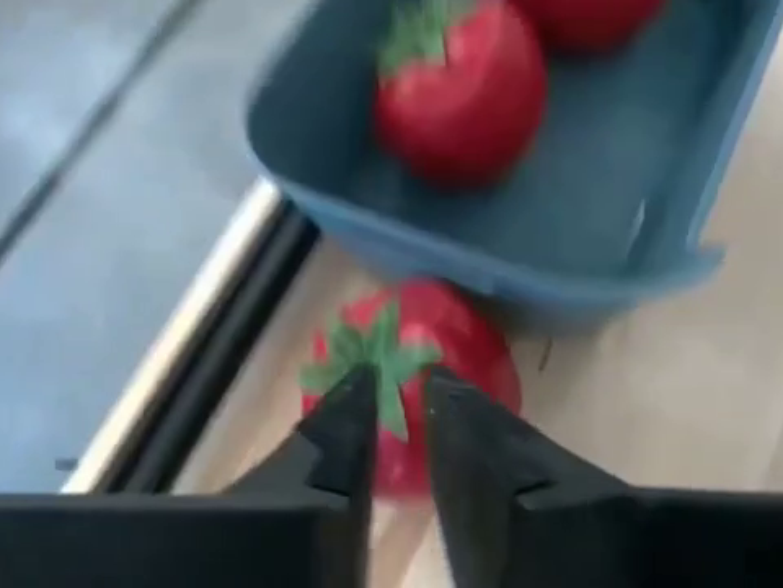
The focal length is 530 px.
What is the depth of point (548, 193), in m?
0.217
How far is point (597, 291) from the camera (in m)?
0.130
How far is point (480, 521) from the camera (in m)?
0.068
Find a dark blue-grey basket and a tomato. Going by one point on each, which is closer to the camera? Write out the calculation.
Dark blue-grey basket: pixel (571, 242), depth: about 20.7 cm
Tomato: pixel (462, 82), depth: about 17.5 cm
Compare the depths: 17.5 < 20.7
Closer: tomato
